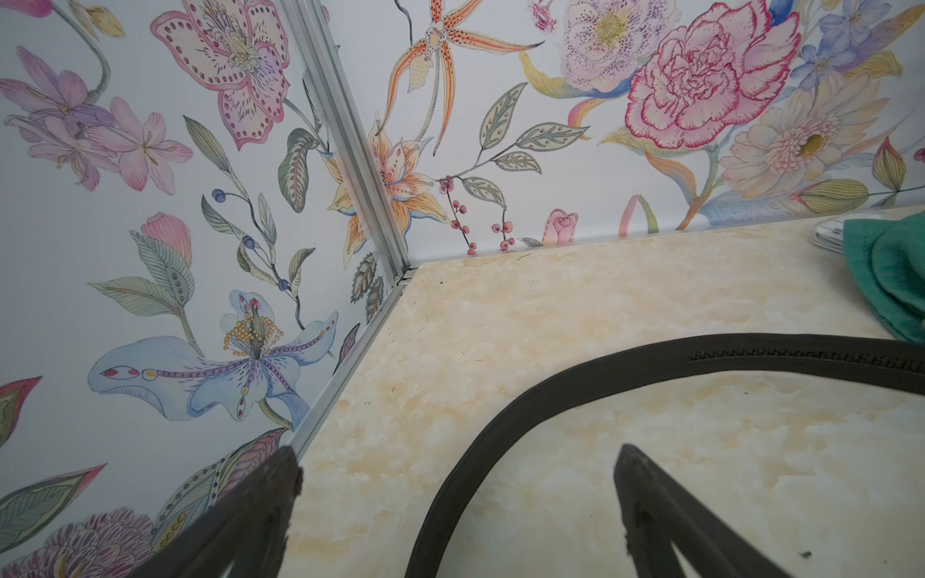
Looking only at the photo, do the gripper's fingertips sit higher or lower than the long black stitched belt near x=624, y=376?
Lower.
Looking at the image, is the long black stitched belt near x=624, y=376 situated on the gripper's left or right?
Right.
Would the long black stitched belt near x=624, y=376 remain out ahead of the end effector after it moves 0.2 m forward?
No.
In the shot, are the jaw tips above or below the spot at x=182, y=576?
Above.
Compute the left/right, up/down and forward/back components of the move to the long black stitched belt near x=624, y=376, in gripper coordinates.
Right by 0.128 m, down by 0.084 m, forward by 0.128 m.
